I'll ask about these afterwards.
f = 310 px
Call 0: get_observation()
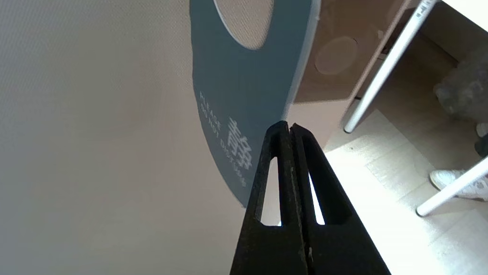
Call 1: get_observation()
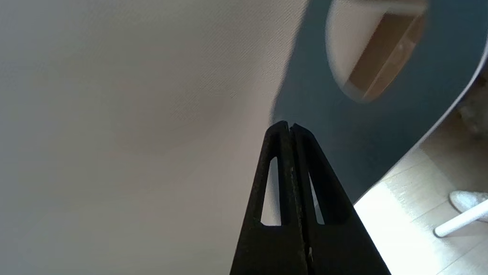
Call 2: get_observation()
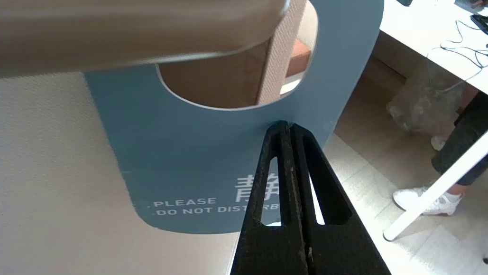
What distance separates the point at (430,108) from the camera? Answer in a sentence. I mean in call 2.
The point at (430,108) lies at roughly 154.6 cm from the camera.
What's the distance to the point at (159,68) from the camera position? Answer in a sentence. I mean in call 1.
From the lens, the point at (159,68) is about 19.4 cm away.
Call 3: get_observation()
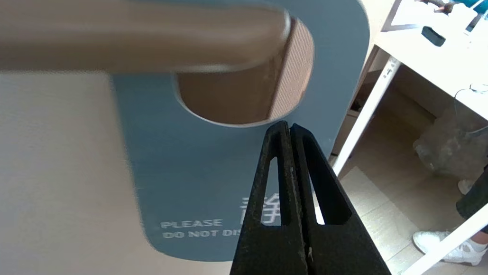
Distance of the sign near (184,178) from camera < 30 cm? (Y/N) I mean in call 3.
Y.
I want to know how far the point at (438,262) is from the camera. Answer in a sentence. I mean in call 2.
Looking through the camera, the point at (438,262) is about 117.3 cm away.
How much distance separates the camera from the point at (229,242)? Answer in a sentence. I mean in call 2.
The estimated depth of the point at (229,242) from the camera is 40.3 cm.
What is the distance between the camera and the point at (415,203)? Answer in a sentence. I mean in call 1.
The z-distance from the camera to the point at (415,203) is 128.6 cm.
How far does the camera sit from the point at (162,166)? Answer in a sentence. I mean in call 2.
The depth of the point at (162,166) is 15.3 cm.
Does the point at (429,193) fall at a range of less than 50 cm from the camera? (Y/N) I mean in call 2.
N.
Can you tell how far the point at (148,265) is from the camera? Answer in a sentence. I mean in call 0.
The point at (148,265) appears at a camera distance of 59.7 cm.
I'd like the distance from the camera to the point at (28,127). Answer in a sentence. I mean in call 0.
The distance from the camera to the point at (28,127) comes out to 24.2 cm.
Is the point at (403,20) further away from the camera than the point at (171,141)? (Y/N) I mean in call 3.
Y.
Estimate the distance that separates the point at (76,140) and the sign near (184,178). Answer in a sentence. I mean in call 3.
The real-world distance between the point at (76,140) and the sign near (184,178) is approximately 8.5 cm.
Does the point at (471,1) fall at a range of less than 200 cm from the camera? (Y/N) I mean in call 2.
Y.
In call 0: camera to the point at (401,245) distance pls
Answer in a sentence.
The distance from the camera to the point at (401,245) is 115.8 cm.
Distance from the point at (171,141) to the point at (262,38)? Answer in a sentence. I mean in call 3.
The vector from the point at (262,38) to the point at (171,141) has a length of 6.4 cm.
